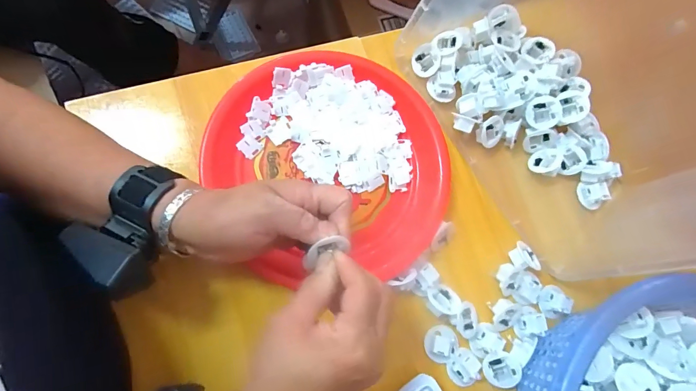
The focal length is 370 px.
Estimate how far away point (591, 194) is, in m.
0.39
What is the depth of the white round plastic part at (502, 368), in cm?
34.0
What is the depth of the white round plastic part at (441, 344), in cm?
34.3
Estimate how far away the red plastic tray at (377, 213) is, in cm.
36.0
